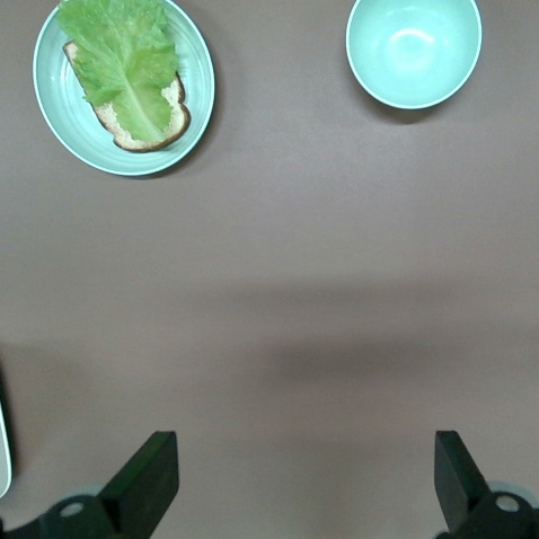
camera range to the green plate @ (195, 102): 0.491m
left-right and up-down from the gripper's centerline to the green plate: Left by 0.148m; up by 0.229m
lateral gap from the jaws to the pale green bowl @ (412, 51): Right by 0.094m
vertical aim offset for the pale green bowl, gripper frame: Up by 0.279m
